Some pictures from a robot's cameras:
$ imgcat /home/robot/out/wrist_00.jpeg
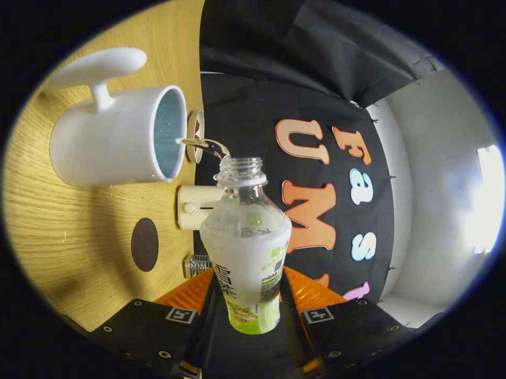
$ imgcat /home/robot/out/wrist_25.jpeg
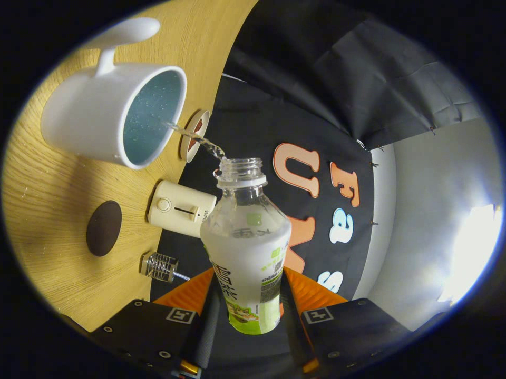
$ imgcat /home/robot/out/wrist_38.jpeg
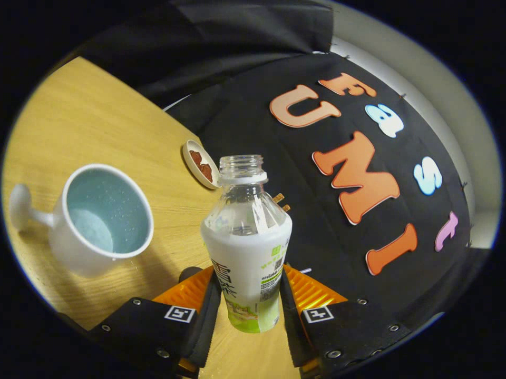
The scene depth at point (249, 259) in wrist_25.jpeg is 3.4 inches.
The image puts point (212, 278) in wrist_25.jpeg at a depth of 4.6 inches.
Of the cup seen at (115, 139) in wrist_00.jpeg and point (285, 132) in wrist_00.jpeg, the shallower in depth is the cup seen at (115, 139) in wrist_00.jpeg.
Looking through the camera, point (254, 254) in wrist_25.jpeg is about 3.3 inches away.
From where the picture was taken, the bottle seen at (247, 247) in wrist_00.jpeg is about 3.3 inches away.
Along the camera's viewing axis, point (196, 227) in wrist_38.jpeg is 12.8 inches out.
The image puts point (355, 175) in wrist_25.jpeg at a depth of 43.3 inches.
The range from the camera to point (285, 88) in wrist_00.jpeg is 36.7 inches.
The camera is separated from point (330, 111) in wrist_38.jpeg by 26.1 inches.
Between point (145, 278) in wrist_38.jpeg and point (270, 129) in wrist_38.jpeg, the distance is 28.6 inches.
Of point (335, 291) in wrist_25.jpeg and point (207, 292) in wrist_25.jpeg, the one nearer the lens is point (207, 292) in wrist_25.jpeg.
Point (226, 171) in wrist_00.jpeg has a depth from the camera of 3.8 inches.
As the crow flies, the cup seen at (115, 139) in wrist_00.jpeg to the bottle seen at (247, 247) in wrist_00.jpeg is 3.6 inches.
